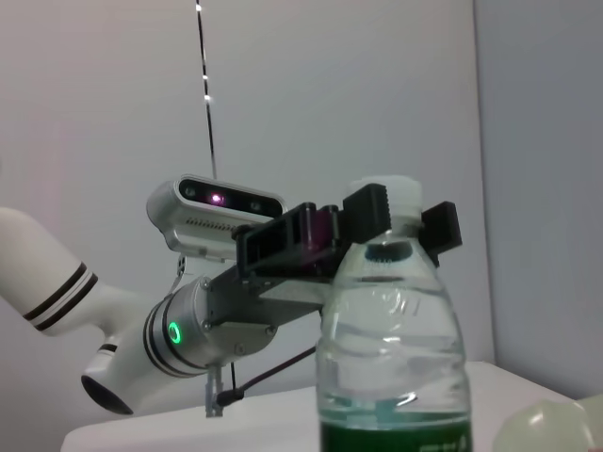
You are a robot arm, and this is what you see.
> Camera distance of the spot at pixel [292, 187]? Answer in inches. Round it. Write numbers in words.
thirty-two inches
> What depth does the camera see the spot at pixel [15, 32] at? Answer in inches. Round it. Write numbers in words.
twenty-eight inches
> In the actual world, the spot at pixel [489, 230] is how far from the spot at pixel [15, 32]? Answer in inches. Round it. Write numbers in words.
twenty-eight inches
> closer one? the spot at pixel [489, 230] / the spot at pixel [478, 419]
the spot at pixel [478, 419]
